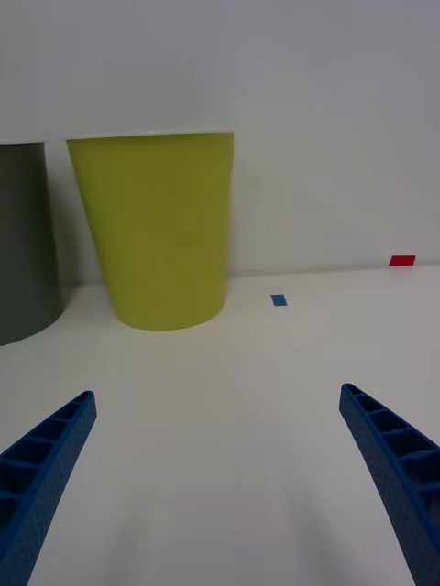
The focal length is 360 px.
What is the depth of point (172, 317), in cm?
44.9
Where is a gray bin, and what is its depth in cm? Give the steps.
Position in the image: (29, 287)
Edges: (31, 144), (31, 334)
Apparent span = 334 - 144 = 190 px
True span: about 22.8 cm
Depth = focal length * true span / apparent span = 360 * 22.8 / 190 = 43.2 cm
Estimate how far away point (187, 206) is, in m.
0.39
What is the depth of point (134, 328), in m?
0.47
